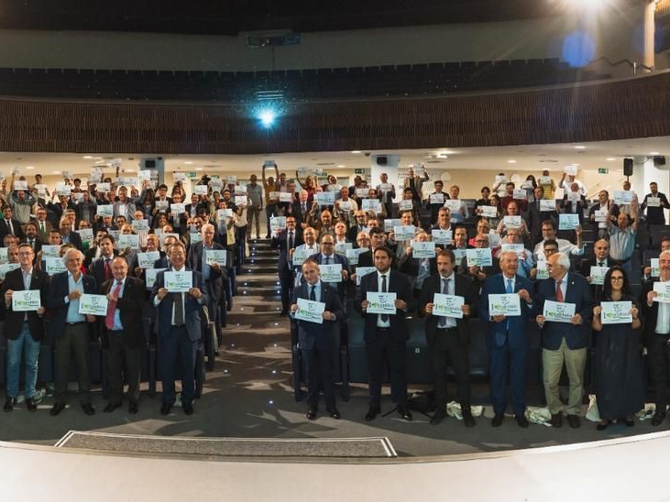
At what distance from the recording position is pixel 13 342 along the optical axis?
314 inches

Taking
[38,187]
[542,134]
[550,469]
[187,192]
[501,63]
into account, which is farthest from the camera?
[187,192]

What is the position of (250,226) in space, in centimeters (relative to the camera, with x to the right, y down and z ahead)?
(-197, -57, 1884)

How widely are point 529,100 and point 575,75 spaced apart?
2698 millimetres

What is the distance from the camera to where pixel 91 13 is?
22.6m

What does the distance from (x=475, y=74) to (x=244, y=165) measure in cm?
764

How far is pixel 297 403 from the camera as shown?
27.5 feet

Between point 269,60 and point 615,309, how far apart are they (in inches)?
725

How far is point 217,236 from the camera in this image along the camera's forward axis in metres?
14.1

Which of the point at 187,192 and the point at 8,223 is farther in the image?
the point at 187,192

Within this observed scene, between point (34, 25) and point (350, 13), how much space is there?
9046 mm

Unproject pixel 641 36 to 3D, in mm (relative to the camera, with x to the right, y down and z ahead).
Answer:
(7947, -5611, 21938)

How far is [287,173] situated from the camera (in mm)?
27305

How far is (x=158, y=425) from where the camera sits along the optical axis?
24.8 feet

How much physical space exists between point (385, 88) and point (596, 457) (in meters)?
17.6

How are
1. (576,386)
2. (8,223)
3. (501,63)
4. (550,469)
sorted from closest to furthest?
(550,469), (576,386), (8,223), (501,63)

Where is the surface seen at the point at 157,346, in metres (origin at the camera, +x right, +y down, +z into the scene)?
(-1.87, 1.01, 8.42)

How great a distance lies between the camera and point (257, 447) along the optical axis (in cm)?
693

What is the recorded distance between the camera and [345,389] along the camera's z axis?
28.0 ft

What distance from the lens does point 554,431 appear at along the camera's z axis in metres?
7.58

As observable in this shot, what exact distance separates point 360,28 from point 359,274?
15.8 m

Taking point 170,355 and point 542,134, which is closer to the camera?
point 170,355
